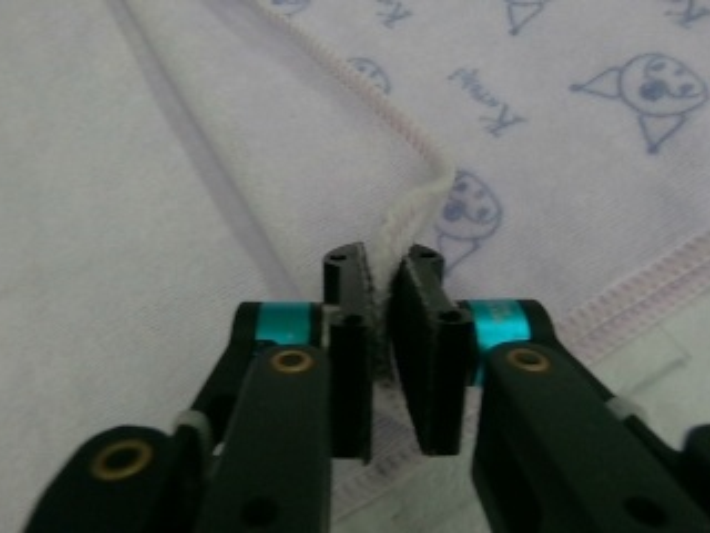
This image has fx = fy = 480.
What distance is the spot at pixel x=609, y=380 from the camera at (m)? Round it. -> 0.11 metres
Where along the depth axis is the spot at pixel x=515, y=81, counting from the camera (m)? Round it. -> 0.15 metres
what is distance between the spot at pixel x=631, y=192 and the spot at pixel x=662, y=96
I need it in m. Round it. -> 0.03 metres
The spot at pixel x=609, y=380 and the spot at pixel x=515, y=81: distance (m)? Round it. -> 0.09 metres
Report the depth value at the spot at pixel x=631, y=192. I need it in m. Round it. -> 0.13 metres
